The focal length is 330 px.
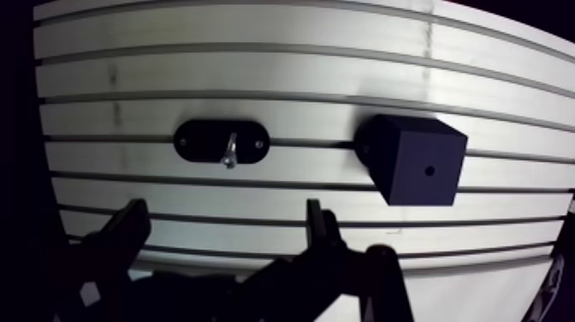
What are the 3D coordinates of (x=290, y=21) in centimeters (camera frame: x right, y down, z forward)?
(0.6, -14.9, 30.6)

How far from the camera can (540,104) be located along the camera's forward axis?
0.333 m

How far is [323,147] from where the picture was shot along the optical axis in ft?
1.172

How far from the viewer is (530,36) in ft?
0.987

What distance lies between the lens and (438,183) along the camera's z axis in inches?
11.63

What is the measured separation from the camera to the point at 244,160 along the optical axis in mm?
344

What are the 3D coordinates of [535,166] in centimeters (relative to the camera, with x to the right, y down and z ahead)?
(35.7, -0.5, 36.6)

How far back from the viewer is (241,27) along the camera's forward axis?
0.308 metres

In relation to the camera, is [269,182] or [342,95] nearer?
[342,95]

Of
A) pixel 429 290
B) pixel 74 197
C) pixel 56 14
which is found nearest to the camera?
pixel 56 14

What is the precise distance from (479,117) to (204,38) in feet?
1.076

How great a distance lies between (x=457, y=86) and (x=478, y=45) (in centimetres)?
5.7

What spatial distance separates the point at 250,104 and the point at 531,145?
1.237 ft

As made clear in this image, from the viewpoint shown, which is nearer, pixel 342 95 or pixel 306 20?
pixel 306 20

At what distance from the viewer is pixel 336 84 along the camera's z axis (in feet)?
1.084

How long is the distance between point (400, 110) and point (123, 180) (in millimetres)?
336

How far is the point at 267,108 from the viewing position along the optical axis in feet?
1.116

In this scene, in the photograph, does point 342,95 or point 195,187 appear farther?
point 195,187

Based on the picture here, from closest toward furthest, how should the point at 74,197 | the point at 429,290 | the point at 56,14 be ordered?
the point at 56,14, the point at 74,197, the point at 429,290

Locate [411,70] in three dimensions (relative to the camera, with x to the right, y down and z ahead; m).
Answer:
(0.137, -0.107, 0.324)

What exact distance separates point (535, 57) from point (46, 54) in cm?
61.4

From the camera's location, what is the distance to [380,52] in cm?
32.5

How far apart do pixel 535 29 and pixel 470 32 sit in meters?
0.110
